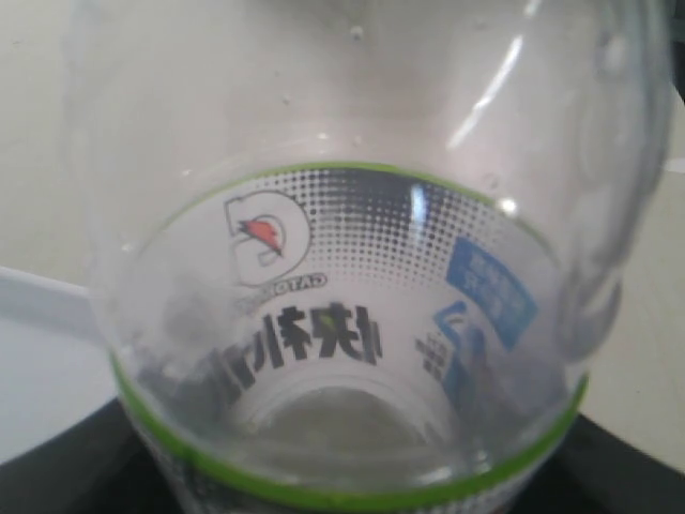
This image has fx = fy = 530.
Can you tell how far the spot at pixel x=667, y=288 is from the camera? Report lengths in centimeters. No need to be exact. Around 26 cm
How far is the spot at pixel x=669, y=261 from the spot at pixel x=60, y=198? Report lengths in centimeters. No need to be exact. Around 32 cm
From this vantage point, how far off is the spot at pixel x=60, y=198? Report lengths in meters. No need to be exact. Around 0.28 m
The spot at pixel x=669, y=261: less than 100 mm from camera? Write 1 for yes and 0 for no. 0
